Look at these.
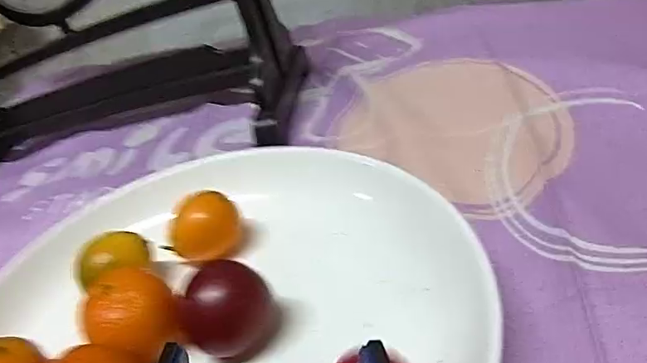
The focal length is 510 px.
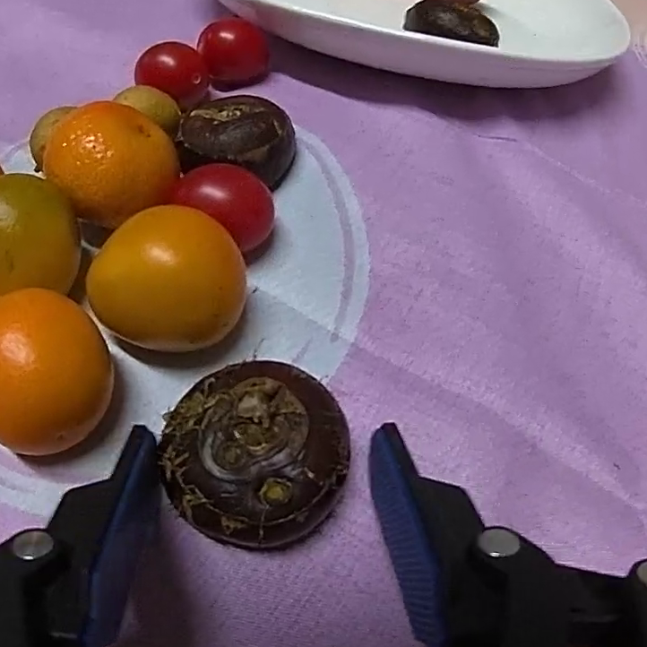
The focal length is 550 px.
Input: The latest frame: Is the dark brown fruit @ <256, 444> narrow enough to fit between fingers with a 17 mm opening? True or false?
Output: False.
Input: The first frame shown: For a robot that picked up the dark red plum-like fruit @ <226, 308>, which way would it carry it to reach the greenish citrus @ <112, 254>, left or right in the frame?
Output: Left.
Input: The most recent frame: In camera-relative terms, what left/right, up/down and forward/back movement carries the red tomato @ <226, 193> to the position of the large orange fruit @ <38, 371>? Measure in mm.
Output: Left by 37 mm / down by 45 mm / back by 44 mm.
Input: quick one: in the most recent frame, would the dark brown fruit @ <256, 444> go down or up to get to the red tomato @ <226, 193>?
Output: Up.
